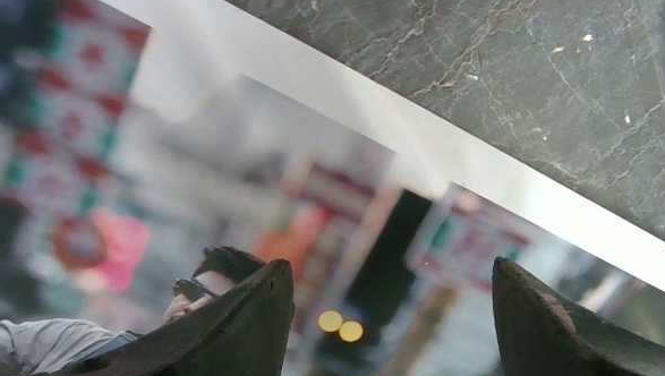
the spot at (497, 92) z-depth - 15.9 cm
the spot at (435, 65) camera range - 15.8 cm
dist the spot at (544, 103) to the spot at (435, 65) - 4.0 cm
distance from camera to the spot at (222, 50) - 15.3 cm
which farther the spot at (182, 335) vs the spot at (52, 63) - the spot at (52, 63)
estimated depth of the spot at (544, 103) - 16.0 cm
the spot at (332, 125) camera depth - 15.9 cm
